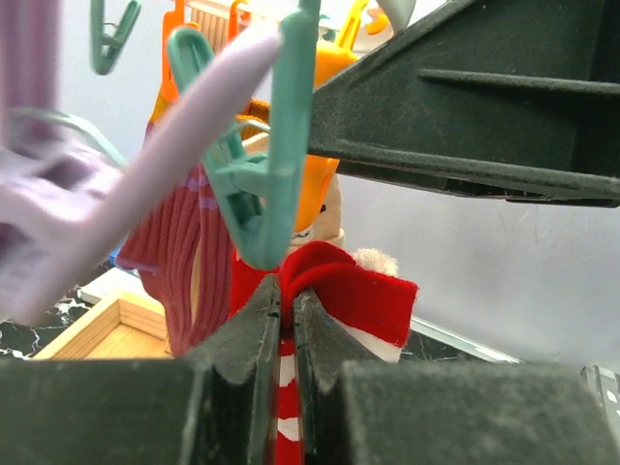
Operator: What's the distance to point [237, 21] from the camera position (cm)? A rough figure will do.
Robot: 25 centimeters or so.
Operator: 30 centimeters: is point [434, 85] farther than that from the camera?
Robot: No.
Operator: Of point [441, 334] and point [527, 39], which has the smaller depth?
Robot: Point [527, 39], I think.
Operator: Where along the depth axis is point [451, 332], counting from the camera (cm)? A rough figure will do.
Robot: 70 centimeters from the camera.
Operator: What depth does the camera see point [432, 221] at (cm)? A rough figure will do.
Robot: I'd say 64 centimeters.
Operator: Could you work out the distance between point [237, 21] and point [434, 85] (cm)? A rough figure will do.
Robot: I get 19 centimeters.
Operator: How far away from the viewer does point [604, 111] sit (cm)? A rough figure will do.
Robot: I'd say 10 centimeters.
